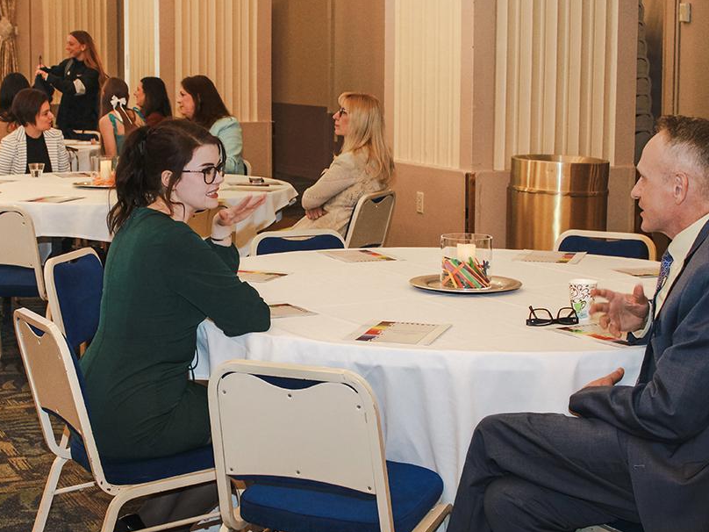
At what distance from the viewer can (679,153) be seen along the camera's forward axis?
2100mm

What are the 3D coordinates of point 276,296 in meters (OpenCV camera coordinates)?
(-0.22, 0.09, 2.79)

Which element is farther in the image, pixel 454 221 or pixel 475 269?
pixel 454 221

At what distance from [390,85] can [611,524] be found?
4.38 m

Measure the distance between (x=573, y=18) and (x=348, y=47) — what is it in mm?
5785

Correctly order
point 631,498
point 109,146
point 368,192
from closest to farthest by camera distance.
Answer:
point 631,498
point 368,192
point 109,146

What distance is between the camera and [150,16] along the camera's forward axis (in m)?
8.83

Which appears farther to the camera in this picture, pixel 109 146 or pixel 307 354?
pixel 109 146

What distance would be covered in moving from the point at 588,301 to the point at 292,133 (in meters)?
10.0

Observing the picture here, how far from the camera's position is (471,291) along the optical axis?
2.78 metres

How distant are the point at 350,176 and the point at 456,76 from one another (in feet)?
3.27

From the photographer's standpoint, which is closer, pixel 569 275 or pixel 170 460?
pixel 170 460

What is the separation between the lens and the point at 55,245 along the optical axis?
5428mm

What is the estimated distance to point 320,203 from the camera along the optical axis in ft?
16.1

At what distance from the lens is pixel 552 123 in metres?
5.49

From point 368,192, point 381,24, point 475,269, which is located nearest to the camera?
point 475,269

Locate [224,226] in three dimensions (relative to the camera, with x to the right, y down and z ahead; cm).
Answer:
(-39, -12, 289)

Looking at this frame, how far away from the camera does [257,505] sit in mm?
2046

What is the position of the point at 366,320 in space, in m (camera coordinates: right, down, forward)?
(0.03, 0.14, 2.51)

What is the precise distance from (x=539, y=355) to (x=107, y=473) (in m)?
1.05

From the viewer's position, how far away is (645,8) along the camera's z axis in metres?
8.62

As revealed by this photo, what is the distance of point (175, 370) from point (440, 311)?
710mm

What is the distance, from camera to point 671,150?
2111 millimetres
